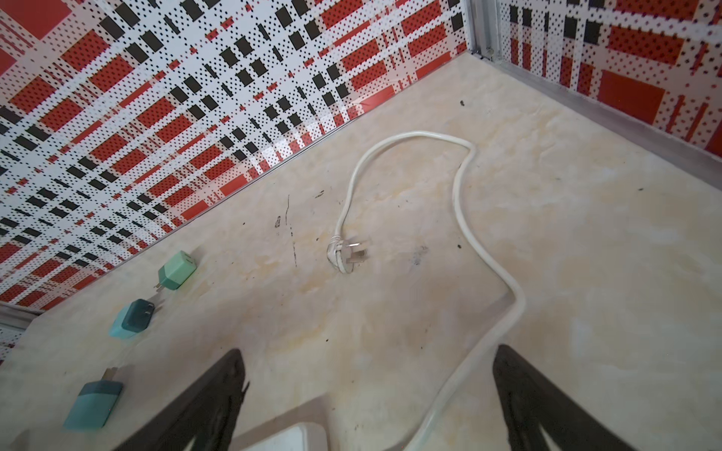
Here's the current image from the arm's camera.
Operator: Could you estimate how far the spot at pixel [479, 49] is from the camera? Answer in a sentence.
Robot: The spot at pixel [479, 49] has a depth from the camera of 0.445 meters.
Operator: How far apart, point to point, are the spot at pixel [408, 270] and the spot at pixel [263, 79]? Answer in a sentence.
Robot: The straight-line distance between the spot at pixel [408, 270] and the spot at pixel [263, 79] is 0.415 meters.
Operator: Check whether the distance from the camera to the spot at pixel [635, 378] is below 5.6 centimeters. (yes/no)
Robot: No.
